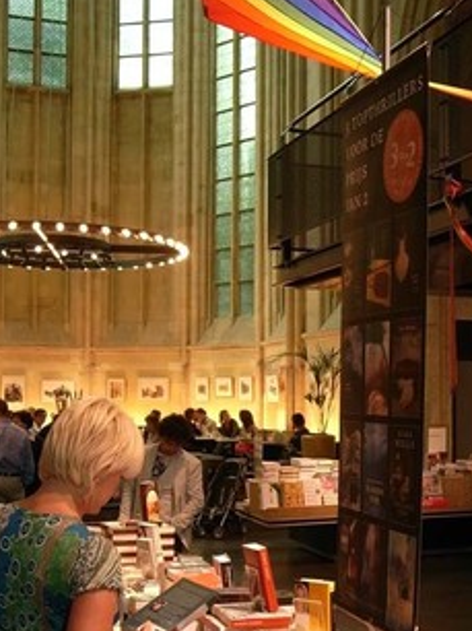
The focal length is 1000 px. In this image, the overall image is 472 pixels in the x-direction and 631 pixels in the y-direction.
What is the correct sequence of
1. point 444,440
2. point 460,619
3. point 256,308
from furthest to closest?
point 256,308
point 444,440
point 460,619

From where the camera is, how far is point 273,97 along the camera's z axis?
74.5 ft

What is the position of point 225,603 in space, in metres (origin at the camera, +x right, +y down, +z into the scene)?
(-0.04, 1.09, 3.80)

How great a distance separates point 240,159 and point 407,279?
22.0 meters

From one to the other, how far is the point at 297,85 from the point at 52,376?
9531mm

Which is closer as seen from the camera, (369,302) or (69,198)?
(369,302)

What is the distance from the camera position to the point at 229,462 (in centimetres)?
1252

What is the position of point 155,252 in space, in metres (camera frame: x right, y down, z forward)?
(-1.30, -1.02, 16.68)

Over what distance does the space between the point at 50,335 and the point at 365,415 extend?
23342mm

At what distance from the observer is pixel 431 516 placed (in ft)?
34.5

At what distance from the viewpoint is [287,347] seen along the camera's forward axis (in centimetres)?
2081

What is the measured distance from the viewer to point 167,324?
25432mm

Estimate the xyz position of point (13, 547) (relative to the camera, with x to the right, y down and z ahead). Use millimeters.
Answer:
(-426, 447, 1966)

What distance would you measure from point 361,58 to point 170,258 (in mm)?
12178

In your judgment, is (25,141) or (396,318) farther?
(25,141)

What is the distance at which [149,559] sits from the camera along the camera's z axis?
4746 millimetres

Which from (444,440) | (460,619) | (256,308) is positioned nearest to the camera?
(460,619)

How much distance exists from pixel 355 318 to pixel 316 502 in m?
7.11

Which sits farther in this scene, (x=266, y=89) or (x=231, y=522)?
(x=266, y=89)

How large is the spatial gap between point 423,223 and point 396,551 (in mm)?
817

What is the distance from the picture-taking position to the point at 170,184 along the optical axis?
26.0 m

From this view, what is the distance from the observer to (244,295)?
79.0 feet

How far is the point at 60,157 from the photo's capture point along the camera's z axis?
26.3 metres
